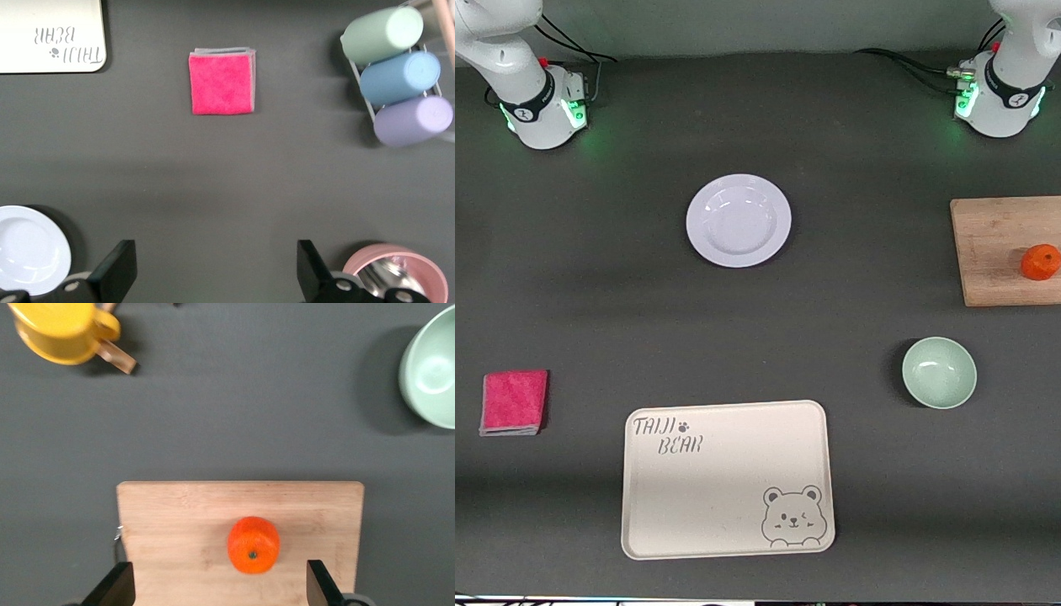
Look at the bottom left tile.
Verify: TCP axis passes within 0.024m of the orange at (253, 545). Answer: Nope
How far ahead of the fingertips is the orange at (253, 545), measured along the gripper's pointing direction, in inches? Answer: 7.4in
